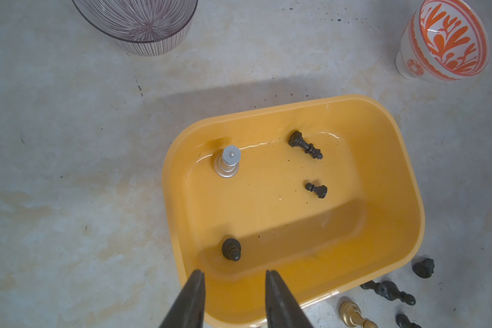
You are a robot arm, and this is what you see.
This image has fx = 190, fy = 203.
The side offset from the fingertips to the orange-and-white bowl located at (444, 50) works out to 320 mm right.
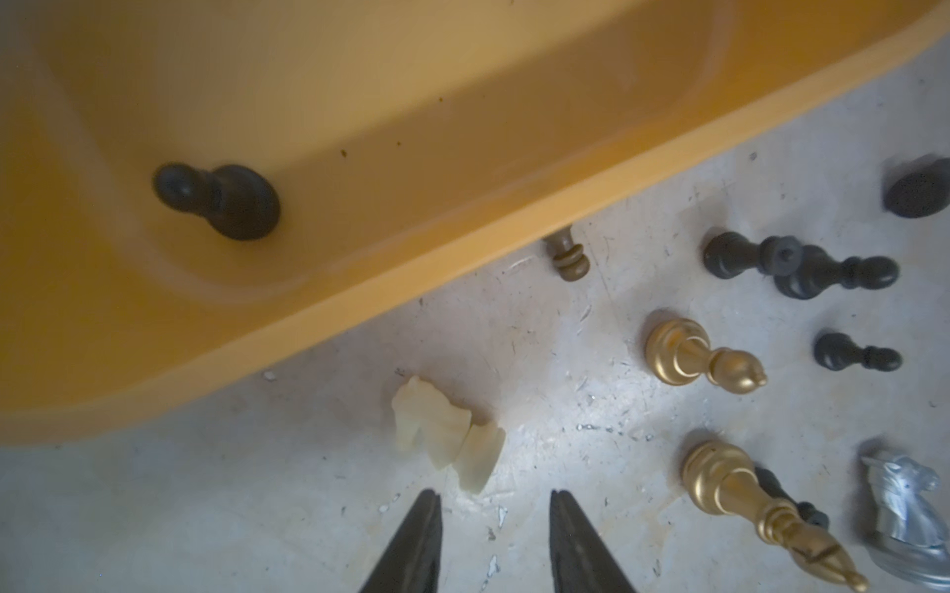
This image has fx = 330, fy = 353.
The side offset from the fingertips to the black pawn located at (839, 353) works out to 149 mm right.
